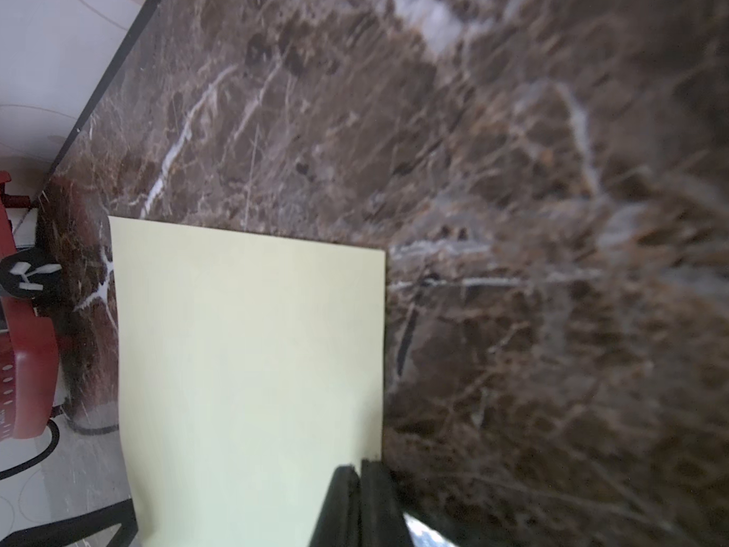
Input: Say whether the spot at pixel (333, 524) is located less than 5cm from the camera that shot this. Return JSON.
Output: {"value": false}
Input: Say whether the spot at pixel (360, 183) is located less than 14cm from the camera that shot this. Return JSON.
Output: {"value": true}
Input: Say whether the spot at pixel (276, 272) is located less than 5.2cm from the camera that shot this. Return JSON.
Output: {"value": false}
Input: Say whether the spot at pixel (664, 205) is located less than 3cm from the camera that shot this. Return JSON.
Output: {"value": false}
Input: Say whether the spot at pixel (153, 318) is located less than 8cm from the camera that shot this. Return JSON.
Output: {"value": false}
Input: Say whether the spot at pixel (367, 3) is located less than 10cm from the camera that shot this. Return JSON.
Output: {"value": true}
